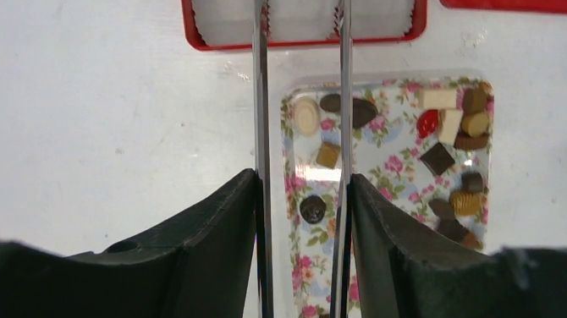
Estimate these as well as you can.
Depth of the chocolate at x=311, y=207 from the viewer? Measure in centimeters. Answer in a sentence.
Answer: The chocolate at x=311, y=207 lies at roughly 38.4 centimeters from the camera.
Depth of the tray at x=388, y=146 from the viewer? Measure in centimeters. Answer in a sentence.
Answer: The tray at x=388, y=146 lies at roughly 38.2 centimeters from the camera.
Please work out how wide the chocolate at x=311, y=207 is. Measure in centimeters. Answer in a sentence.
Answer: The physical width of the chocolate at x=311, y=207 comes out to 2.8 centimeters.
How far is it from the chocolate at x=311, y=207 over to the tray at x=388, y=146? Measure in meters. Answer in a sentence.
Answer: The chocolate at x=311, y=207 and the tray at x=388, y=146 sit about 0.102 meters from each other.
